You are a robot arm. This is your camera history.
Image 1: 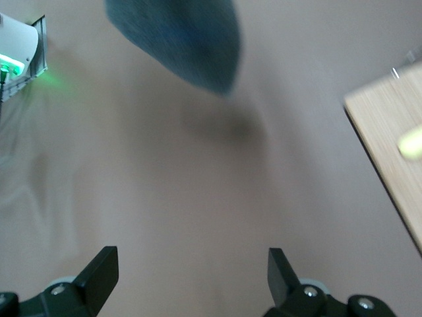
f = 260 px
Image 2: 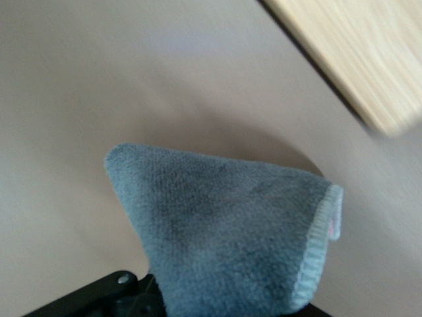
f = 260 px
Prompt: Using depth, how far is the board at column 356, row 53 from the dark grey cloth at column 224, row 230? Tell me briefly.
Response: That's roughly 0.106 metres.

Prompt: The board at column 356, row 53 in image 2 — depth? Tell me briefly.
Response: About 0.123 metres.

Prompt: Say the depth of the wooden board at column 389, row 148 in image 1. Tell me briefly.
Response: About 0.297 metres from the camera.

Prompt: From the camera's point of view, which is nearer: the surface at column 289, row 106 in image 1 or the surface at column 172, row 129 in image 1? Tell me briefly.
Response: I'd say the surface at column 289, row 106 in image 1.

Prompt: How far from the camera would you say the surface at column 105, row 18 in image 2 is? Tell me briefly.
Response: Roughly 0.148 metres.

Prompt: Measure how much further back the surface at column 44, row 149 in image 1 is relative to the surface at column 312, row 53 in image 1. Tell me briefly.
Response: By about 0.221 metres.

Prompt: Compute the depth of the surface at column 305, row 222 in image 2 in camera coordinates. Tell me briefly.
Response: It's 0.092 metres away.

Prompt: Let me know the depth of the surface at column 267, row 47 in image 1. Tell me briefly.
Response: Its depth is about 0.402 metres.

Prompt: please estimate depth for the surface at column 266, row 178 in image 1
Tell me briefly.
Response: Close to 0.363 metres.

